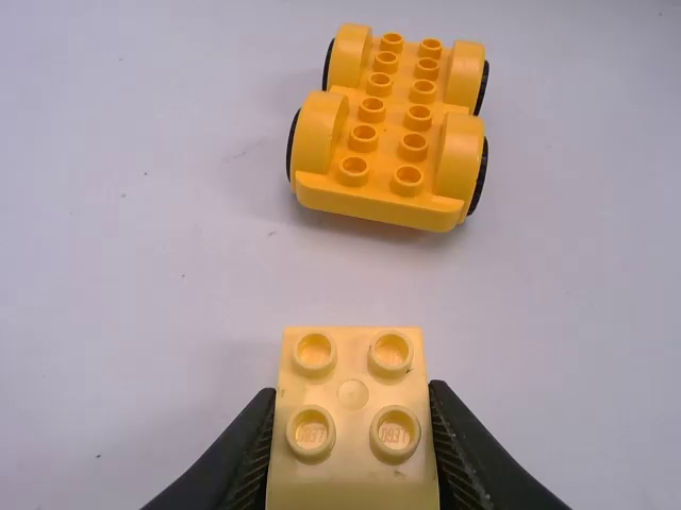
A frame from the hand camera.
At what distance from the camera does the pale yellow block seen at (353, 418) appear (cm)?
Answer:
8.4 centimetres.
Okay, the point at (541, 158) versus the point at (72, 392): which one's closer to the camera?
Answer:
The point at (72, 392).
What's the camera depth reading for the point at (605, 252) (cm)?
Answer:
14.2 centimetres.
